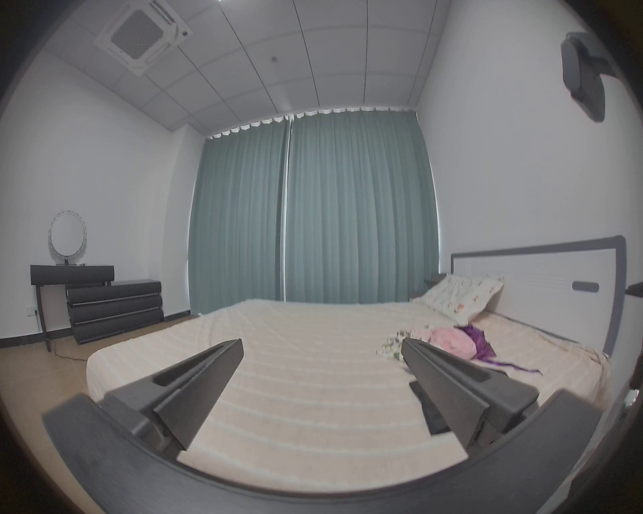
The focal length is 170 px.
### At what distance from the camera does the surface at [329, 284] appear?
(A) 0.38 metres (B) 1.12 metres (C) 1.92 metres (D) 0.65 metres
(C)

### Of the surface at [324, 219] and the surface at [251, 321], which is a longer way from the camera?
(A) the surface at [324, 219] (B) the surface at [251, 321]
(A)

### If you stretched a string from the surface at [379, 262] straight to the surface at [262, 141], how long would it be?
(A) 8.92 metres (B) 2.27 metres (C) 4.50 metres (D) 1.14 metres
(B)

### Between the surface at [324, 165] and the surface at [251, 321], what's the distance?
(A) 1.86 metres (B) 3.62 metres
(A)

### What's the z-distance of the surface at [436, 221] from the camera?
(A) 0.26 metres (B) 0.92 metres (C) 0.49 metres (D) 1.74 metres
(D)

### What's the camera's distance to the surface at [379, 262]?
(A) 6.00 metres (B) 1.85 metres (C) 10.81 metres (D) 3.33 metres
(B)

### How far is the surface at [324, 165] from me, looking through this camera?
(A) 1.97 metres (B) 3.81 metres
(A)

